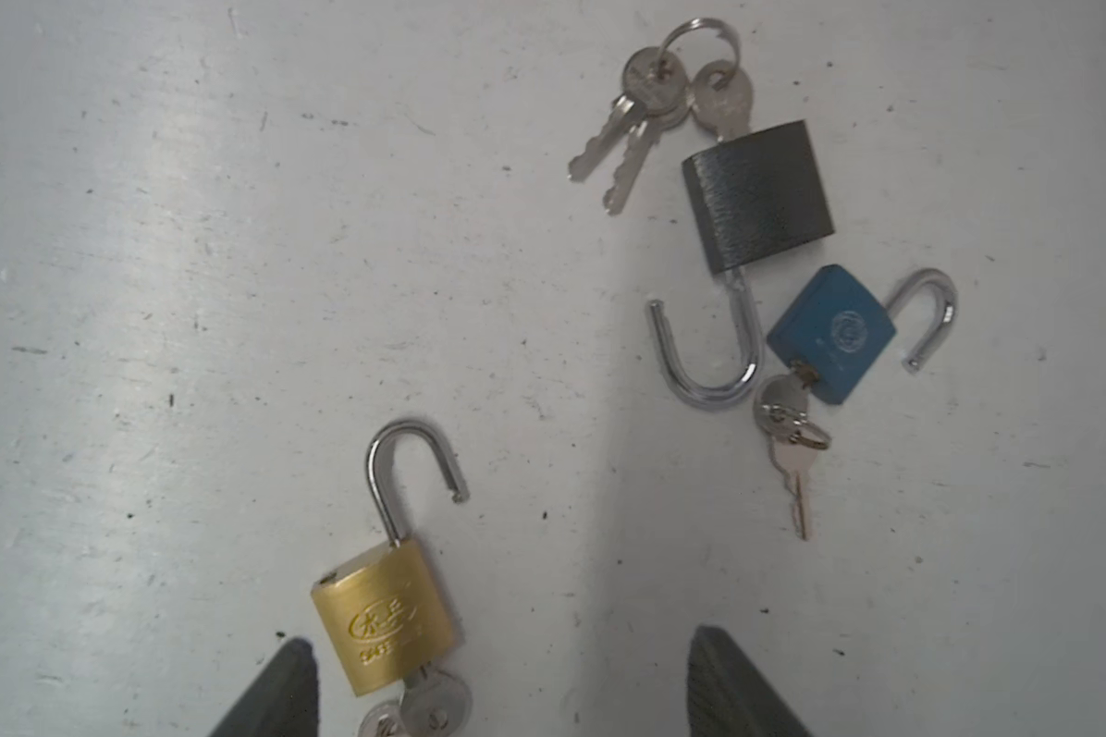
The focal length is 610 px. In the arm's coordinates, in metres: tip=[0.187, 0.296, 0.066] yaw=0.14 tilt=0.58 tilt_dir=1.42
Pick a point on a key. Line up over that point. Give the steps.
Key: pixel (717, 93)
Spot straight below the gripper: (438, 590)
Gap right in the picture ≈ 0.070 m
Gap up in the picture ≈ 0.113 m
Picture right, in the arm's axes = (cos(yaw), sin(yaw)) = (cos(0.14), sin(0.14)) = (0.990, 0.140)
Picture up, in the arm's axes = (-sin(yaw), cos(yaw)) = (-0.140, 0.990)
Move = gap right * picture right + gap up * picture up = 0.070 * (0.990, 0.140) + 0.113 * (-0.140, 0.990) = (0.053, 0.122) m
New position = tip + move = (0.187, 0.296) + (0.053, 0.122) = (0.240, 0.418) m
Distance to move = sqrt(0.053^2 + 0.122^2) = 0.133 m
Already lined up (within 0.02 m)? 0.133 >= 0.02, so no
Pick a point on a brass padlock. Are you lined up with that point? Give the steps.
Brass padlock: pixel (377, 597)
Spot straight below the gripper: (438, 590)
Gap right in the picture ≈ -0.013 m
Gap up in the picture ≈ 0.000 m
Picture right, in the arm's axes = (cos(yaw), sin(yaw)) = (cos(0.14), sin(0.14)) = (0.990, 0.140)
Picture up, in the arm's axes = (-sin(yaw), cos(yaw)) = (-0.140, 0.990)
Move = gap right * picture right + gap up * picture up = -0.013 * (0.990, 0.140) + 0.000 * (-0.140, 0.990) = (-0.013, -0.002) m
New position = tip + move = (0.187, 0.296) + (-0.013, -0.002) = (0.174, 0.294) m
Distance to move = sqrt((-0.013)^2 + (-0.002)^2) = 0.013 m
Lined up (within 0.02 m)? 0.013 < 0.02, so yes
